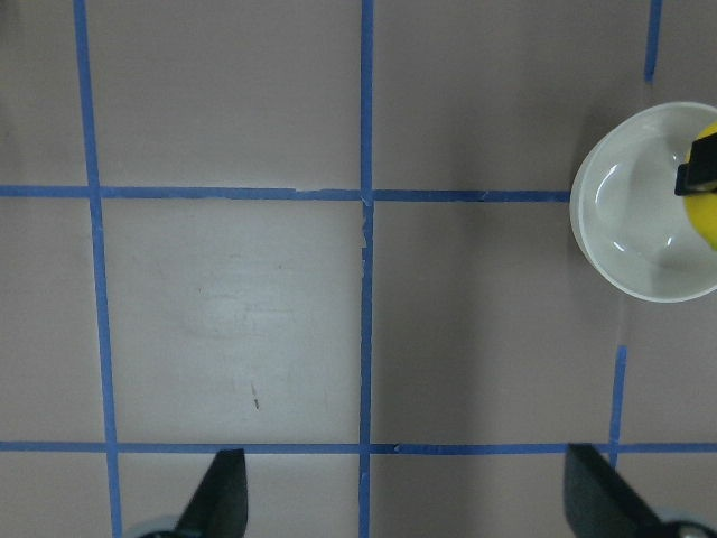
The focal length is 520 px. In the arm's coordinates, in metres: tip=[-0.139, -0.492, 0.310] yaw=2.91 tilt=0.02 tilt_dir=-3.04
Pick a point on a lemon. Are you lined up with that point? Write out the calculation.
Lemon: pixel (696, 207)
Spot straight below the gripper: (369, 298)
Offset right in the picture ≈ 0.221 m
Offset up in the picture ≈ 0.075 m
Picture right, in the arm's axes = (cos(yaw), sin(yaw)) = (cos(2.91), sin(2.91)) = (-0.973, 0.230)
Picture up, in the arm's axes = (-sin(yaw), cos(yaw)) = (-0.230, -0.973)
Move = offset right × picture right + offset up × picture up = 0.221 × (-0.973, 0.230) + 0.075 × (-0.230, -0.973) = (-0.232, -0.022) m
Target = tip + move = (-0.139, -0.492) + (-0.232, -0.022) = (-0.371, -0.514) m
Length of the move = √((-0.232)² + (-0.022)²) = 0.233 m
Lined up (within 0.02 m)? 0.233 ≥ 0.02, so no
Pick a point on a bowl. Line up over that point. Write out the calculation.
Bowl: pixel (633, 230)
Spot straight below the gripper: (369, 298)
Offset right in the picture ≈ 0.236 m
Offset up in the picture ≈ 0.057 m
Picture right, in the arm's axes = (cos(yaw), sin(yaw)) = (cos(2.91), sin(2.91)) = (-0.973, 0.230)
Picture up, in the arm's axes = (-sin(yaw), cos(yaw)) = (-0.230, -0.973)
Move = offset right × picture right + offset up × picture up = 0.236 × (-0.973, 0.230) + 0.057 × (-0.230, -0.973) = (-0.243, -0.001) m
Target = tip + move = (-0.139, -0.492) + (-0.243, -0.001) = (-0.382, -0.493) m
Length of the move = √((-0.243)² + (-0.001)²) = 0.243 m
Lined up before the move (within 0.02 m)? 0.243 ≥ 0.02, so no
